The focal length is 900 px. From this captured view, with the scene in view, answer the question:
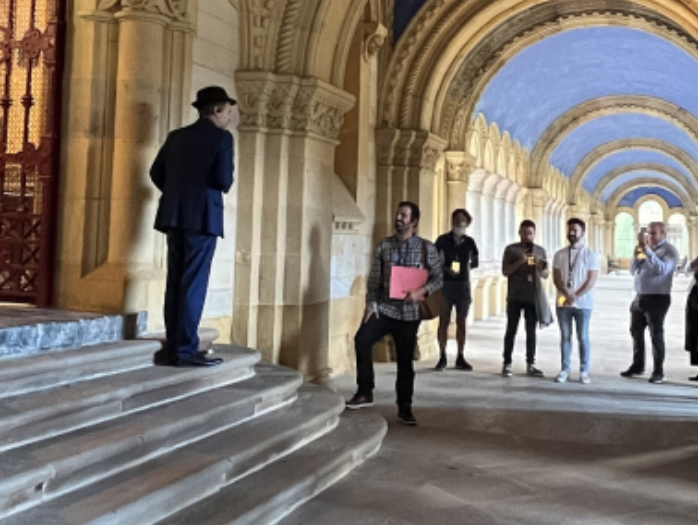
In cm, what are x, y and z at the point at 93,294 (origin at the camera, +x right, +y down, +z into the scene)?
(-153, 18, 551)

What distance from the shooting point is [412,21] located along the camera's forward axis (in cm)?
1011

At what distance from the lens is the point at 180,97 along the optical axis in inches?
227

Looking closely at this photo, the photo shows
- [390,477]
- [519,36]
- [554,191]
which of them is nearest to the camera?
[390,477]

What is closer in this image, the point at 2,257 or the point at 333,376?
the point at 2,257

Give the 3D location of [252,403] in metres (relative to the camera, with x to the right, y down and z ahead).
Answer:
(-0.51, 0.73, 4.90)

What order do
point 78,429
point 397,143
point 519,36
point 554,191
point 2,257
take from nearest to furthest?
1. point 78,429
2. point 2,257
3. point 397,143
4. point 519,36
5. point 554,191

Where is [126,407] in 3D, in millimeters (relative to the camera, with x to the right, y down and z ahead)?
(-1020, 653, 4281)

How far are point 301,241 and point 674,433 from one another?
3.03m

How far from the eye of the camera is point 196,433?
440 cm

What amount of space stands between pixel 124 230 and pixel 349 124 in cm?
387

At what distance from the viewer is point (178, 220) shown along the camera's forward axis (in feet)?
15.6

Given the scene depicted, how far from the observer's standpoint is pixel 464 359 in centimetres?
948

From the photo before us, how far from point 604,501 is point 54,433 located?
2.53 m

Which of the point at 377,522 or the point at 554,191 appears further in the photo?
the point at 554,191

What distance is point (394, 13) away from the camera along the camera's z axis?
10179 millimetres

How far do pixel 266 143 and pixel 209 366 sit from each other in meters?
2.39

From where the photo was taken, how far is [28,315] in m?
5.04

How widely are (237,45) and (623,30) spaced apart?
32.8ft

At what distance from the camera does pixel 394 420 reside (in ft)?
20.2

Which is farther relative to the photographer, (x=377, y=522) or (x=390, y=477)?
(x=390, y=477)

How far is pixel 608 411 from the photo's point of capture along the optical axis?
22.5ft

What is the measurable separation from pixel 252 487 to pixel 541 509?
1326 mm
